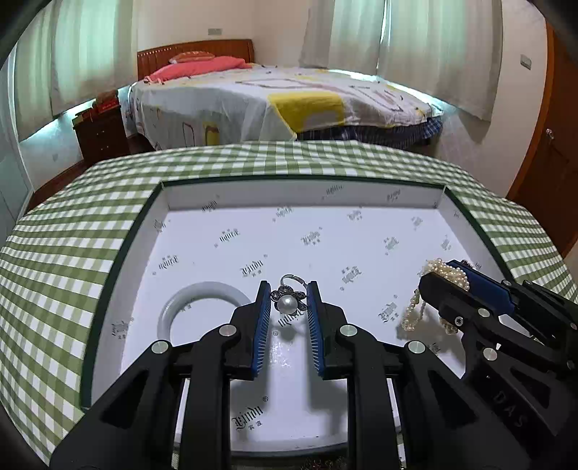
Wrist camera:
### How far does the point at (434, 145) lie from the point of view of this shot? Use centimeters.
124.8 cm

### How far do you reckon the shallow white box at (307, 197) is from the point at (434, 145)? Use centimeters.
156.5 cm

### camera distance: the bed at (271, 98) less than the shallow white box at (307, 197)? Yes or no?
no

